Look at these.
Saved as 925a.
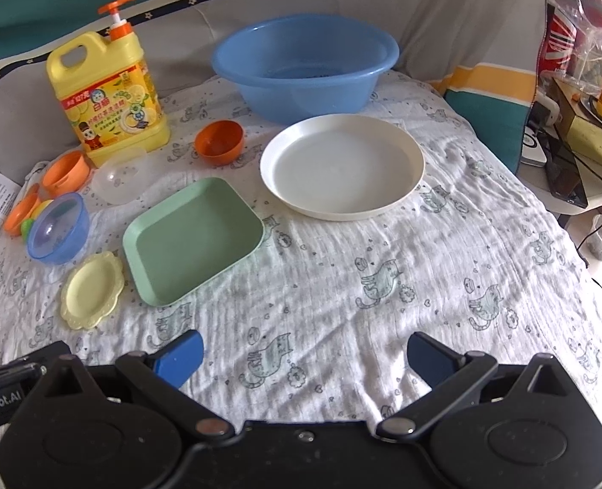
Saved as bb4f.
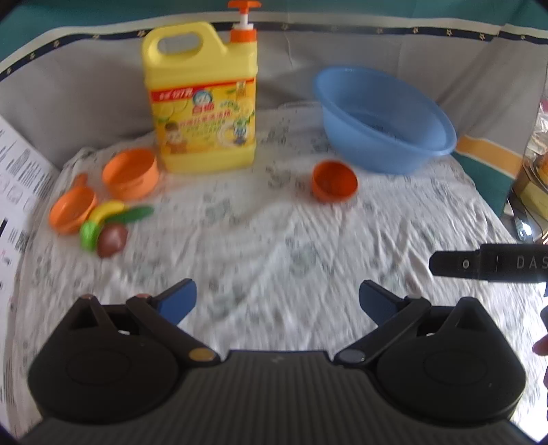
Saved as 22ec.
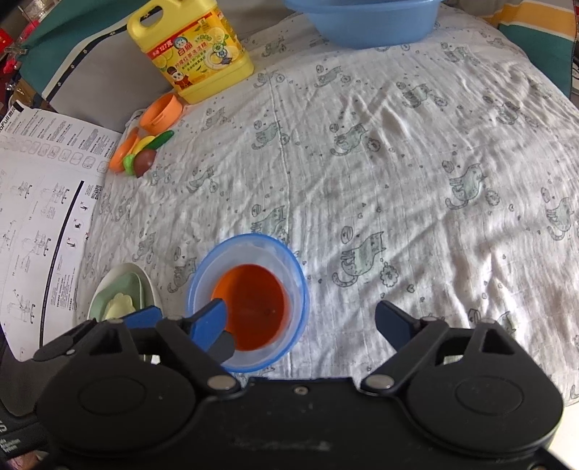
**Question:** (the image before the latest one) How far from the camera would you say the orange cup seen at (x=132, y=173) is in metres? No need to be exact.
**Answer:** 0.37 meters

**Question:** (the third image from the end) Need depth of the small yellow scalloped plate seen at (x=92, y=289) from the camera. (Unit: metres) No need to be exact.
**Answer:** 0.30 meters

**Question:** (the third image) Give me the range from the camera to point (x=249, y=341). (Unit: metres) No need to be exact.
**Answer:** 0.18 meters

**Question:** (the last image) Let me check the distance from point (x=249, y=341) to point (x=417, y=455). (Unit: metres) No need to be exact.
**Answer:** 0.16 meters

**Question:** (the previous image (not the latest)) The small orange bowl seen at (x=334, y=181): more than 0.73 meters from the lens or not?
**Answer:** No

